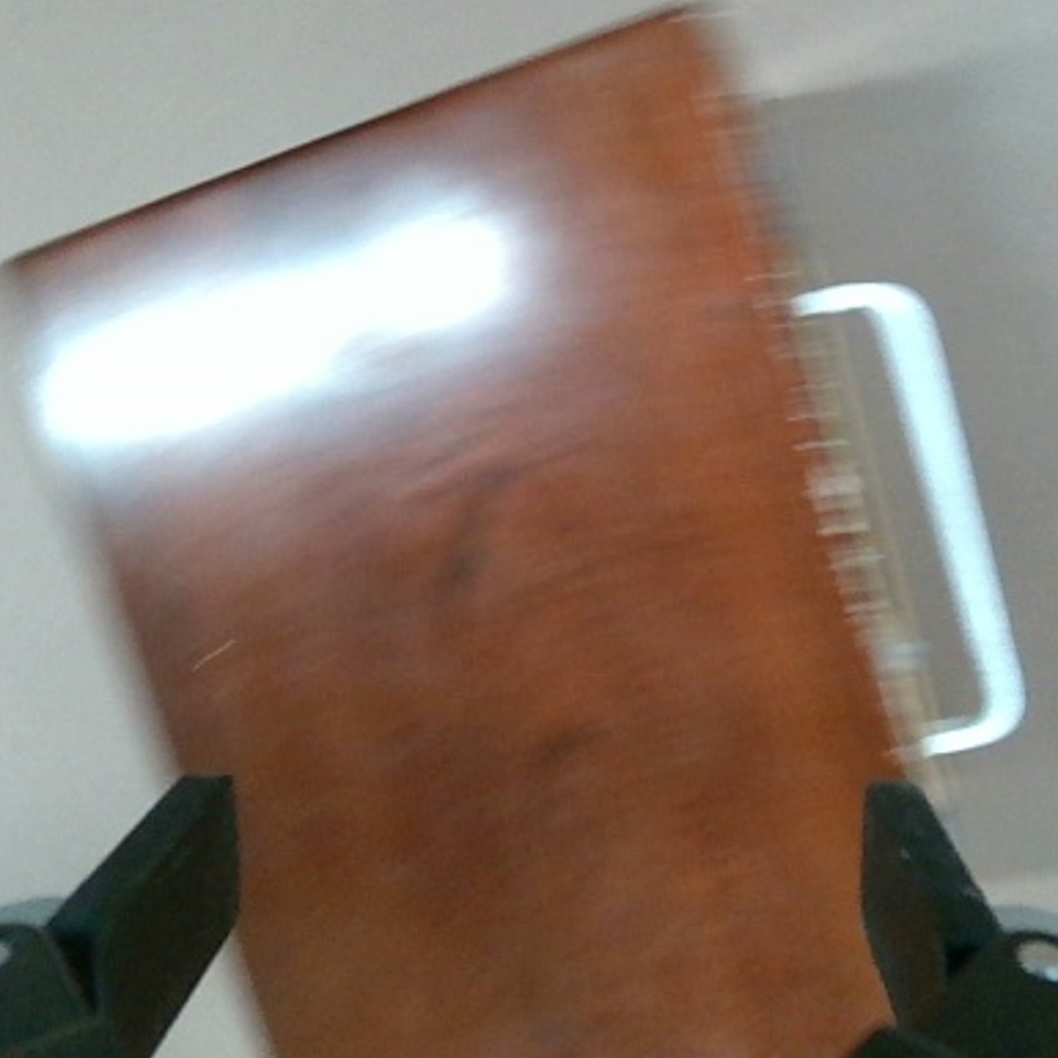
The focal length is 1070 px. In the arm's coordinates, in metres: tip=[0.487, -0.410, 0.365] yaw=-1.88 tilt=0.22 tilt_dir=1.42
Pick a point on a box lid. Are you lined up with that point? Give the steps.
Box lid: at (471, 589)
Spot straight below the gripper: (698, 574)
Gap right in the picture: about -0.074 m
Gap up in the picture: about -0.008 m
Picture right, in the arm's axes = (cos(yaw), sin(yaw)) = (cos(-1.88), sin(-1.88)) = (-0.304, -0.953)
Picture up, in the arm's axes = (-sin(yaw), cos(yaw)) = (0.953, -0.304)
Move = gap right * picture right + gap up * picture up = -0.074 * (-0.304, -0.953) + (-0.008) * (0.953, -0.304) = (0.015, 0.073) m
Goal = tip + move = (0.487, -0.410) + (0.015, 0.073) = (0.502, -0.337) m
Distance to move = sqrt(0.015^2 + 0.073^2) = 0.075 m
Lined up (within 0.02 m)? 0.075 >= 0.02, so no
